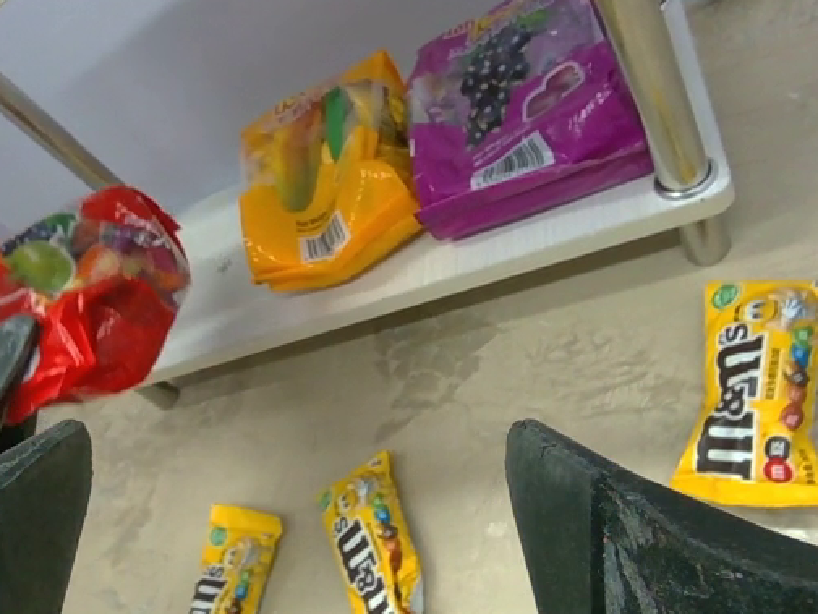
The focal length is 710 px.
is the robot's hand on the left or right of the red pouch at pixel (89,269) in this shot?
right
To open up space between the gripper and the packet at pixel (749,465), which way should the gripper move sideways?
left
To reach the purple pouch at pixel (528,136) in this image, which way should the packet go vertically?
up
Relative to the purple pouch at pixel (528,136), tell me if the red pouch at pixel (89,269) is right or left in the image.
left
